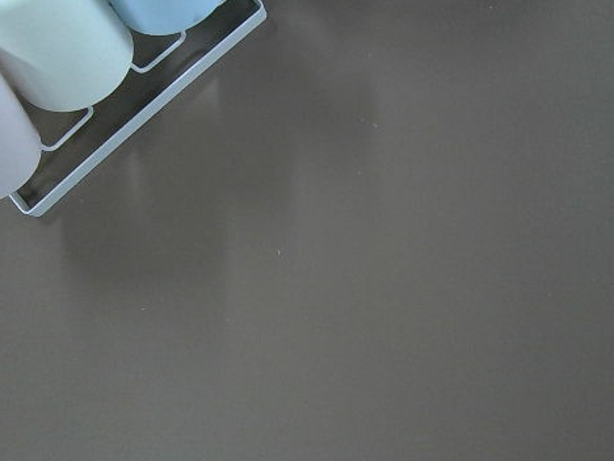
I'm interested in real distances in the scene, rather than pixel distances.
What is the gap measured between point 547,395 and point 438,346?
0.245 ft

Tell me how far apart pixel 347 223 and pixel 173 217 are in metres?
0.123

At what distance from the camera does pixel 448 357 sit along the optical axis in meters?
0.398

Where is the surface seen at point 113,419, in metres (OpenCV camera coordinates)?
(-0.132, 0.129, 0.424)

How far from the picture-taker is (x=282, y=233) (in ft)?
1.395

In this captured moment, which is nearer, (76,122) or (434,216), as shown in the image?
(434,216)

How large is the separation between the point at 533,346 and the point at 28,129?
1.102 feet

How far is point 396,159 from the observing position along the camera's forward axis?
0.421 m

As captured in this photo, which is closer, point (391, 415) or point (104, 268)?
point (391, 415)

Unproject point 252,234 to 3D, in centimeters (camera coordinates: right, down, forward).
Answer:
(-3.8, 0.3, 42.8)

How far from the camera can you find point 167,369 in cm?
42.3

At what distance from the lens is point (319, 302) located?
415mm

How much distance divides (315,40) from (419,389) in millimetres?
255

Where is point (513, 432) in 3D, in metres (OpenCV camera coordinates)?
(0.132, 0.129, 0.386)

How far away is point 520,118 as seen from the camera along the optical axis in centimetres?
41.2

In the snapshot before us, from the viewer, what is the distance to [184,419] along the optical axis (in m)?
0.417

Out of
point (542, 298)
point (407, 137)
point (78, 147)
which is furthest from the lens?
point (78, 147)

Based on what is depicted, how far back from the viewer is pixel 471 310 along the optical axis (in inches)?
15.73

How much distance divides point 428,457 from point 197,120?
0.280 meters

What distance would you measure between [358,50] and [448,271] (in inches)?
6.66

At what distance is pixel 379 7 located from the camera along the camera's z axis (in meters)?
0.438

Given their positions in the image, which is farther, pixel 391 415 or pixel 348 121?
pixel 348 121

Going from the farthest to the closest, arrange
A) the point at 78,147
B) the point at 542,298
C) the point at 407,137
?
the point at 78,147 → the point at 407,137 → the point at 542,298
